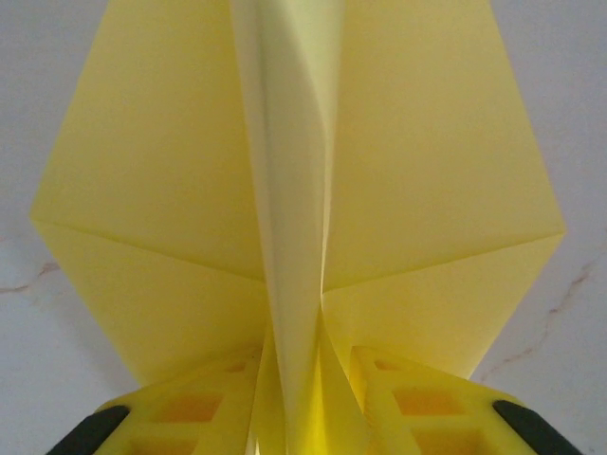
Gripper-frame vertical error to the paper plane at 427,190? Measure in centimetres.
Answer: 3.8 cm up
Is the paper plane at 427,190 to the gripper's left or to its right?
Answer: right
how far forward along the tool axis is the paper plane at 427,190 relative to the finger tips
Measure in centimetres.
Answer: 2.4 cm
